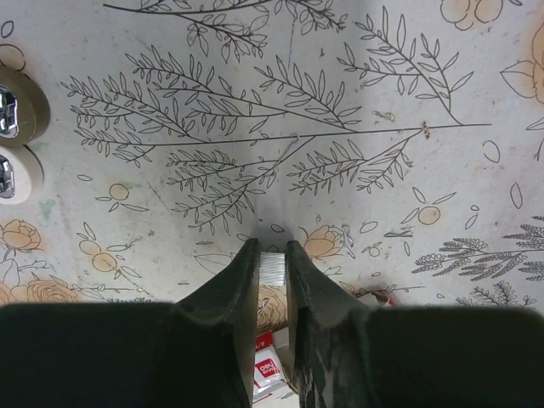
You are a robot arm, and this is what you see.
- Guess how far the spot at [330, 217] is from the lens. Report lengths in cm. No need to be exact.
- Approximately 14 centimetres.
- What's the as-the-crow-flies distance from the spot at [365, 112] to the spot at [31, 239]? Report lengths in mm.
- ~160 millimetres
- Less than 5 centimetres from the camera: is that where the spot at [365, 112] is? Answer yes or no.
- no
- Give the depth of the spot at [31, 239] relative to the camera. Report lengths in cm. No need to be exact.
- Around 16 centimetres.
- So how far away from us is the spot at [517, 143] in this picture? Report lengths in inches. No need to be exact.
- About 5 inches.
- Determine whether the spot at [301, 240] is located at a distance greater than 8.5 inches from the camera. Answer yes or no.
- no
